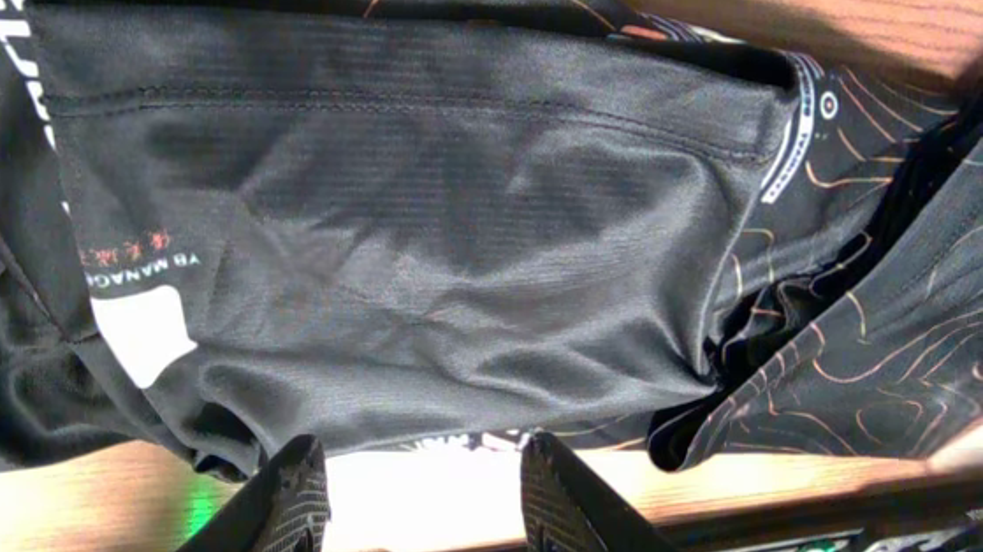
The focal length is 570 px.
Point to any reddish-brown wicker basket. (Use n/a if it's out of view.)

n/a

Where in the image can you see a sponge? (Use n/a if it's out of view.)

n/a

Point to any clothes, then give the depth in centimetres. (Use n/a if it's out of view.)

421,245, 16.4 cm

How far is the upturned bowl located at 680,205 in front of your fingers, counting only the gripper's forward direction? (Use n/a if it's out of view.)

n/a

